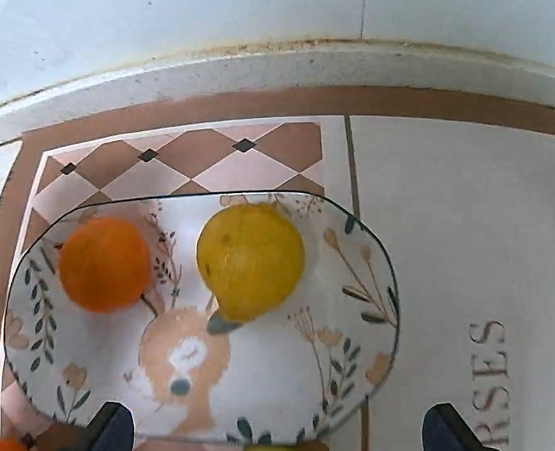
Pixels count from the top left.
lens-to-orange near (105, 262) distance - 0.22 metres
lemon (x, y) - (251, 259)
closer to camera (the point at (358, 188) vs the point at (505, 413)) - the point at (505, 413)
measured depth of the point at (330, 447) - 0.21 metres
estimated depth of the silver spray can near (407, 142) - not in the image
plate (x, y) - (342, 376)
